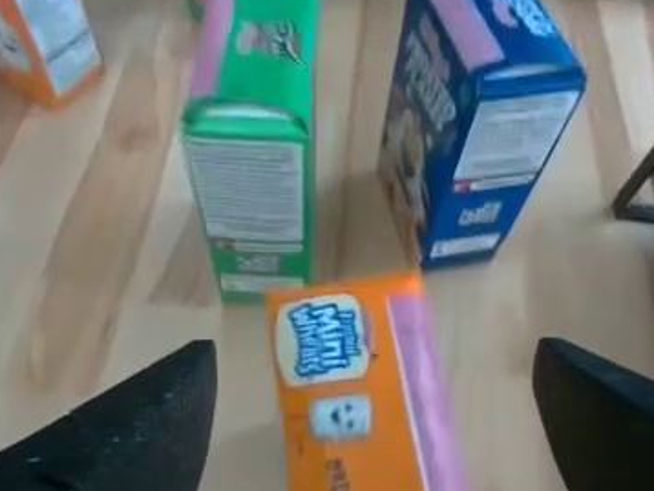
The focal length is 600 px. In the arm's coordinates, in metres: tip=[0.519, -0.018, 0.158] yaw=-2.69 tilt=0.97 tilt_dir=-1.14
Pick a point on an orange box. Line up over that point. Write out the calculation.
Orange box: at (360, 424)
Going straight down, the gripper lands at: (380, 428)
Error right in the picture: about -0.004 m
Error up in the picture: about 0.001 m
Picture right, in the arm's axes = (cos(yaw), sin(yaw)) = (cos(-2.69), sin(-2.69)) = (-0.900, -0.436)
Picture up, in the arm's axes = (-sin(yaw), cos(yaw)) = (0.436, -0.900)
Move = error right * picture right + error up * picture up = -0.004 * (-0.900, -0.436) + 0.001 * (0.436, -0.900) = (0.004, 0.001) m
Goal = tip + move = (0.519, -0.018) + (0.004, 0.001) = (0.523, -0.017) m
Distance to move = sqrt(0.004^2 + 0.001^2) = 0.004 m
Lined up to begin with (within 0.02 m)? 0.004 < 0.02, so yes
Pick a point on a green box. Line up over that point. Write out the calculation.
Green box: at (247, 161)
Going straight down, the gripper lands at: (380, 428)
Error right in the picture: about -0.038 m
Error up in the picture: about 0.091 m
Picture right, in the arm's axes = (cos(yaw), sin(yaw)) = (cos(-2.69), sin(-2.69)) = (-0.900, -0.436)
Picture up, in the arm's axes = (-sin(yaw), cos(yaw)) = (0.436, -0.900)
Move = error right * picture right + error up * picture up = -0.038 * (-0.900, -0.436) + 0.091 * (0.436, -0.900) = (0.074, -0.065) m
Goal = tip + move = (0.519, -0.018) + (0.074, -0.065) = (0.593, -0.083) m
Distance to move = sqrt(0.074^2 + (-0.065)^2) = 0.098 m
Lined up to begin with (within 0.02 m)? 0.098 >= 0.02, so no
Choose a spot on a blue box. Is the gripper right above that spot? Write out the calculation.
Blue box: at (479, 110)
Going straight down, the gripper lands at: (380, 428)
Error right in the picture: about 0.038 m
Error up in the picture: about 0.113 m
Picture right, in the arm's axes = (cos(yaw), sin(yaw)) = (cos(-2.69), sin(-2.69)) = (-0.900, -0.436)
Picture up, in the arm's axes = (-sin(yaw), cos(yaw)) = (0.436, -0.900)
Move = error right * picture right + error up * picture up = 0.038 * (-0.900, -0.436) + 0.113 * (0.436, -0.900) = (0.015, -0.118) m
Goal = tip + move = (0.519, -0.018) + (0.015, -0.118) = (0.534, -0.136) m
Distance to move = sqrt(0.015^2 + (-0.118)^2) = 0.119 m
Lined up (within 0.02 m)? 0.119 >= 0.02, so no
